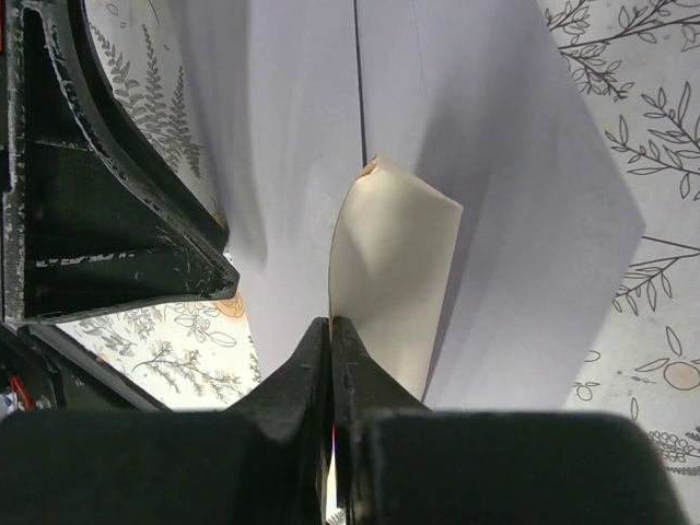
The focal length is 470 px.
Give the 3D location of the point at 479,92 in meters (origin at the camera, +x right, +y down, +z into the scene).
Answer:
(0.039, -0.052, 0.145)

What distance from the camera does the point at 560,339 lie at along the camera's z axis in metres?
0.157

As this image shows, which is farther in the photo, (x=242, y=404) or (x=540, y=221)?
(x=540, y=221)

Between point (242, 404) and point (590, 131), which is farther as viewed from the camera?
point (590, 131)

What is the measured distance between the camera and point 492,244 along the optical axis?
0.159 metres

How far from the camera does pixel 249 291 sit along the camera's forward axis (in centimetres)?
23.2

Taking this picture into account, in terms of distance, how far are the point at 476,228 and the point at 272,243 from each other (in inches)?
3.66

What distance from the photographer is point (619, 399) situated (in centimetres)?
15.3

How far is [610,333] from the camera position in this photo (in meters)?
0.148

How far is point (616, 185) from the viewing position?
0.134 meters

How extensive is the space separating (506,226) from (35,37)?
0.473 feet

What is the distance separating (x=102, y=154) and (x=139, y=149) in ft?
0.155

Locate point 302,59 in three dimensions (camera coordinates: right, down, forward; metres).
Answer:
(-0.018, -0.075, 0.174)

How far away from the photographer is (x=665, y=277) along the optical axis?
135 millimetres

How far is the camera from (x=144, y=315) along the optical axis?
292mm

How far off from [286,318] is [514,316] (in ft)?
0.349

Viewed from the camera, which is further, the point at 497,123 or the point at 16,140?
the point at 497,123
